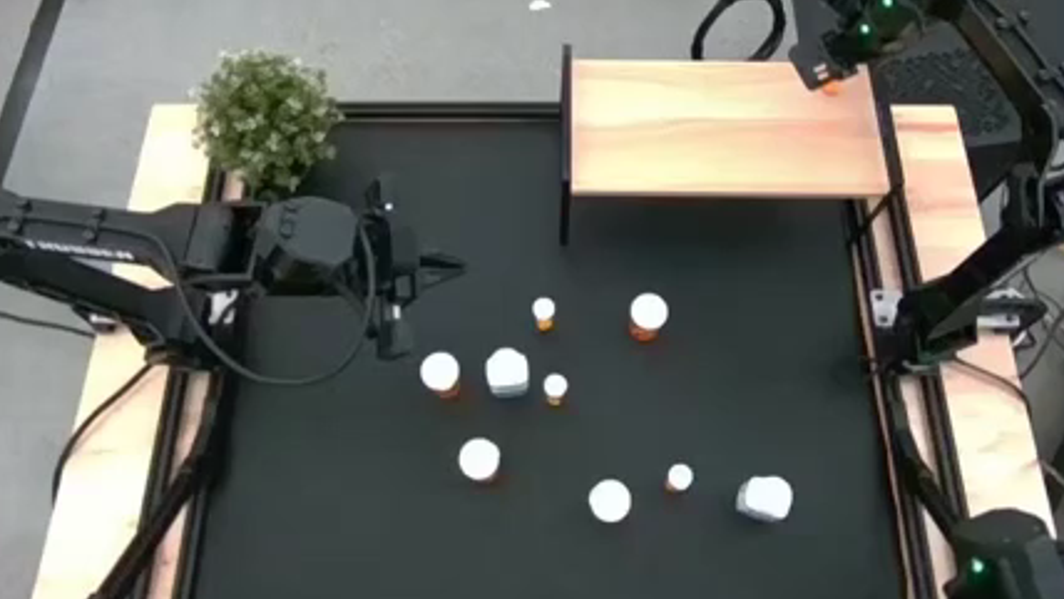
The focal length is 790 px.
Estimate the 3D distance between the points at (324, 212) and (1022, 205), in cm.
60.6
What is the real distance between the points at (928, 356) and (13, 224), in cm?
95.9
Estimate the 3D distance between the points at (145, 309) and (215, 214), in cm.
25.7
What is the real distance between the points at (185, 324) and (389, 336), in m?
0.307
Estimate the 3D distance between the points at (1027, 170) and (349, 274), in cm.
60.8
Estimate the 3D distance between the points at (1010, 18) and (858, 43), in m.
0.200
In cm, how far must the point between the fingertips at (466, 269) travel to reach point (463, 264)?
0.9
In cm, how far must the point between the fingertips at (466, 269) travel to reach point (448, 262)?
2.6
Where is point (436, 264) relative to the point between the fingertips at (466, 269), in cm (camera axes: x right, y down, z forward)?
-3.0, -0.6, -1.1
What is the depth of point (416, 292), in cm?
77.5
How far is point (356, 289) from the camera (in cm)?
75.6
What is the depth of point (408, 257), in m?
0.719
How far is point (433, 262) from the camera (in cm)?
81.8
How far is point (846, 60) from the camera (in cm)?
90.9
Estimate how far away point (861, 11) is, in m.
0.863
